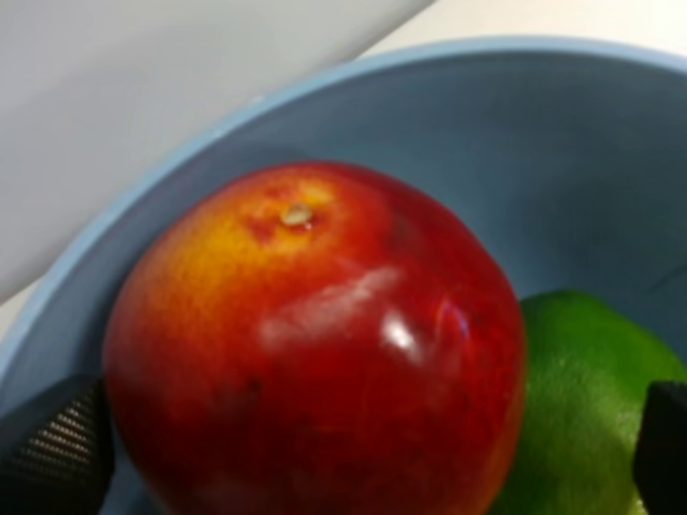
Compute the depth of point (501, 327) in camera coordinates.
11.5 cm.
Of the two, point (409, 289) and point (246, 124), which is closest to the camera?
Point (409, 289).
Is point (6, 160) or is point (44, 290) the farther one from the camera?
Point (6, 160).
Say the depth of point (105, 306).
13.9 cm.
quick q: point (322, 274) under 5 cm from the cam? Write 1 for yes and 0 for no.
0
Q: distance between point (501, 327) and point (6, 160)?
16.8 cm.
